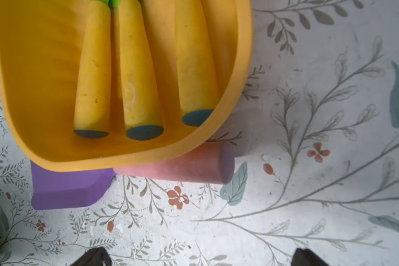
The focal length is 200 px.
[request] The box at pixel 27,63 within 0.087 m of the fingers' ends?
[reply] Nope.
